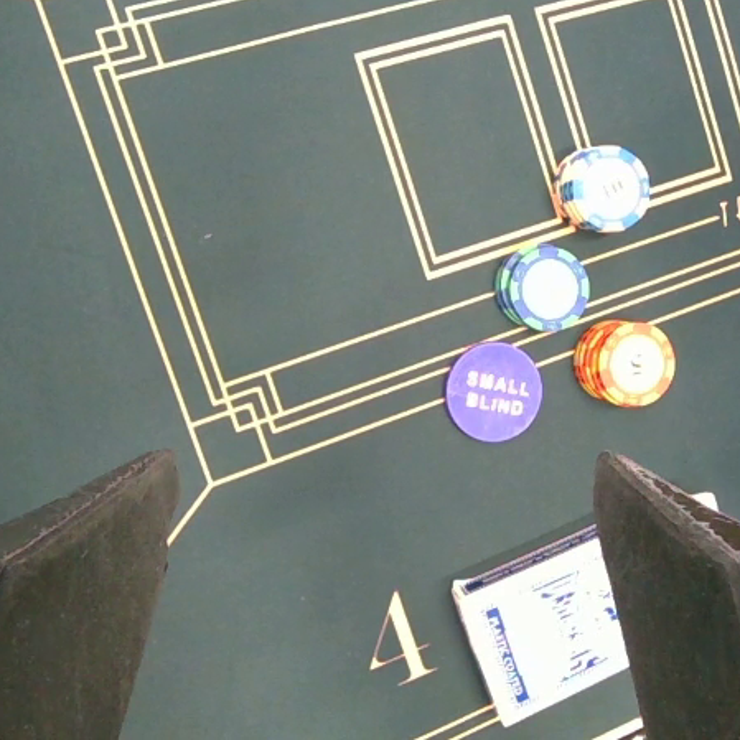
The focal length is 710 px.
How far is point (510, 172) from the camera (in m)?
0.338
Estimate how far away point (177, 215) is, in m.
0.307
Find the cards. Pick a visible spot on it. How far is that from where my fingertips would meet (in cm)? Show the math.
Where the fingertips would meet: pixel (384, 467), depth ≈ 14.8 cm
Cards: pixel (546, 617), depth ≈ 32.8 cm
Forward = object depth − fingertip depth = 32.8 − 14.8 = 18.0 cm
Right of the fingertips ≈ 6.5 cm
Down from the fingertips ≈ 9.9 cm
Straight-line distance = √(forward² + right² + down²) = √(18.0² + 6.5² + 9.9²) = 21.5 cm
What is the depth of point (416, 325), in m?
0.331
